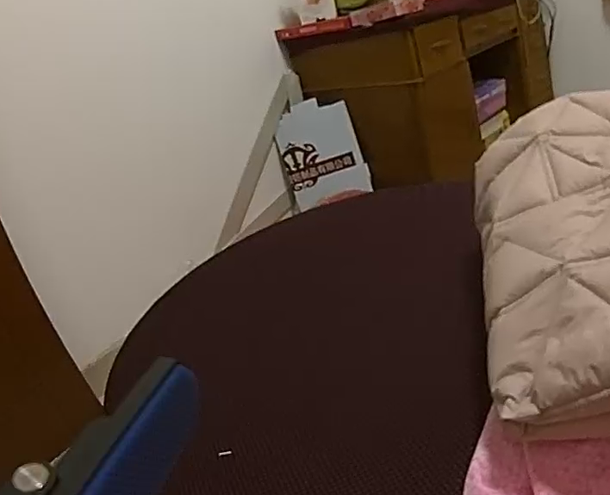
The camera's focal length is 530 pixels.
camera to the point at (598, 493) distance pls The camera is 0.26 m from the point at (598, 493).
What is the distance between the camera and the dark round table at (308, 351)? 0.48 m.
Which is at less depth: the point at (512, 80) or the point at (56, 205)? The point at (56, 205) is the nearer one.
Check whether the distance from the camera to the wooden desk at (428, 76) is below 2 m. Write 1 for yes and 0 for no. 1
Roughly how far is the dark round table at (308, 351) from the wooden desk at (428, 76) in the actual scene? It's about 1.40 m.
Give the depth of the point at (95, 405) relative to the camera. Looks like 1.49 m.
